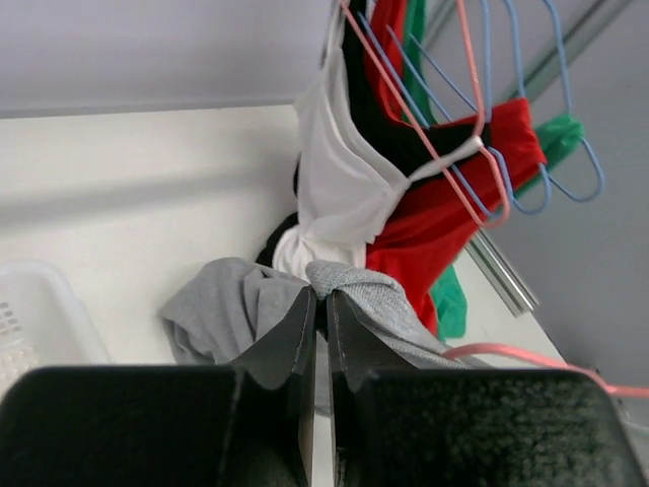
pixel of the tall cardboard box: Tall cardboard box not visible.
closest between the spot at (608,99) and the spot at (71,303): The spot at (71,303).
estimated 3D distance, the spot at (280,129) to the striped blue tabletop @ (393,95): Can't see any striped blue tabletop.
far object the grey fabric @ (228,304) vs the spot at (201,395): The grey fabric @ (228,304).
the spot at (564,277) ↔ the spot at (2,329) distance: 850mm.
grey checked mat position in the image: No grey checked mat visible.
